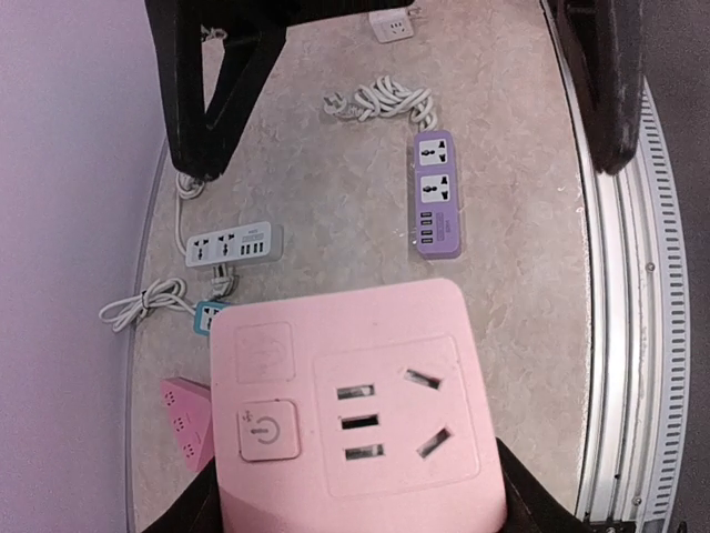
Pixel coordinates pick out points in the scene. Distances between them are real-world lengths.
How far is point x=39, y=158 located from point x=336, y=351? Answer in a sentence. The straight-line distance between point x=39, y=158 and point x=336, y=351 is 25.8 inches.
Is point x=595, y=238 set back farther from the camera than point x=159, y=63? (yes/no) Yes
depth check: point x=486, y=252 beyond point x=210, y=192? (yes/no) No
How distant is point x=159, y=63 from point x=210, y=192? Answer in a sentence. From point x=210, y=192 to point x=159, y=63 it is 22.5 inches.
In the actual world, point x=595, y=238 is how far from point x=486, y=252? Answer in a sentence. The direct distance between point x=595, y=238 and point x=486, y=252 works out to 5.3 inches.
